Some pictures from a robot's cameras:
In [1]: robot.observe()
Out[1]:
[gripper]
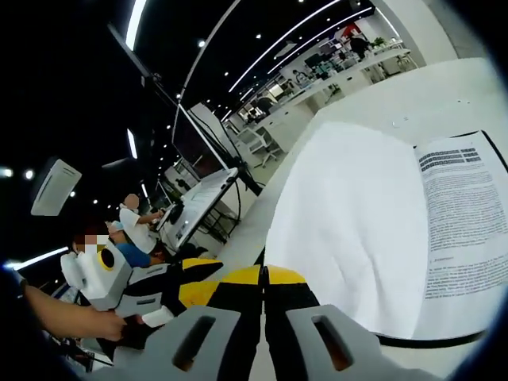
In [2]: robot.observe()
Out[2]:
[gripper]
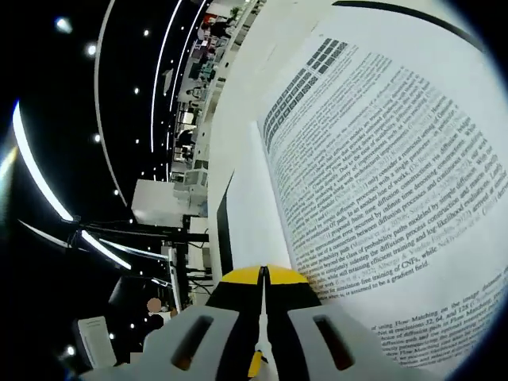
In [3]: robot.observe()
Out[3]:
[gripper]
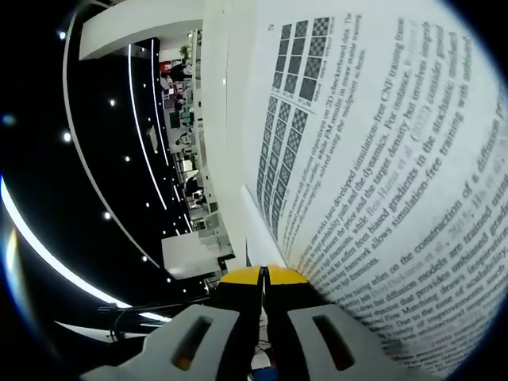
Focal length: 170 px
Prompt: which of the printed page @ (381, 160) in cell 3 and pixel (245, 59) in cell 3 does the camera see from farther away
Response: pixel (245, 59) in cell 3

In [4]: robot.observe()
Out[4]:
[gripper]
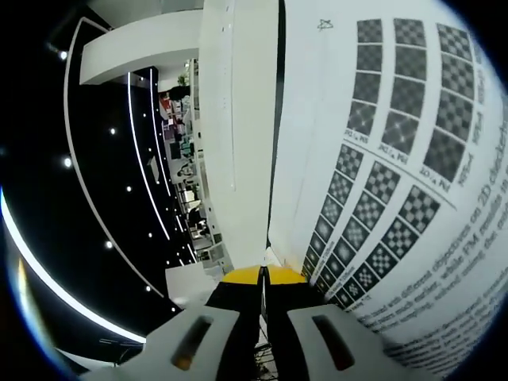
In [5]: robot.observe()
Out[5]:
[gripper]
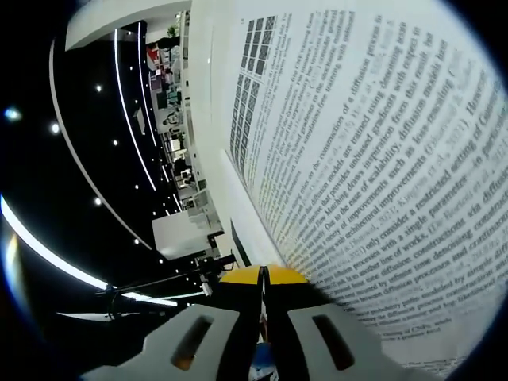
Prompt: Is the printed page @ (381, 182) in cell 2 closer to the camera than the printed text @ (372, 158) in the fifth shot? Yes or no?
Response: no

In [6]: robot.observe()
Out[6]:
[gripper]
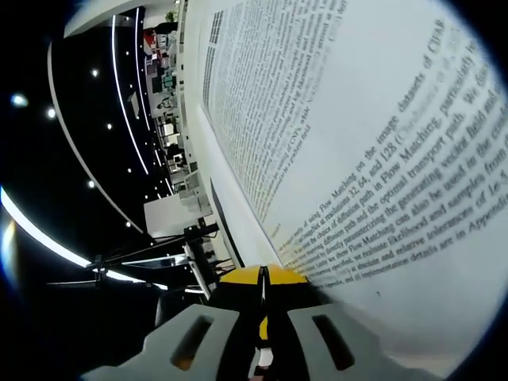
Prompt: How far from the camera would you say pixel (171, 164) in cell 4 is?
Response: approx. 5.22 meters

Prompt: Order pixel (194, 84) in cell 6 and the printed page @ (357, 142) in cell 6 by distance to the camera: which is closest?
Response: the printed page @ (357, 142) in cell 6

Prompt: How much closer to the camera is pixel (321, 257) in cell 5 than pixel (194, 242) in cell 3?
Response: 4.14 meters

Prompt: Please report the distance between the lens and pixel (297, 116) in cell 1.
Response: approx. 2.30 meters

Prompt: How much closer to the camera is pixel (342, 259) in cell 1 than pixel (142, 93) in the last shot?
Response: 3.90 meters

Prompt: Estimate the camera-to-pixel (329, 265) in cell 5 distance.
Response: approx. 0.06 meters

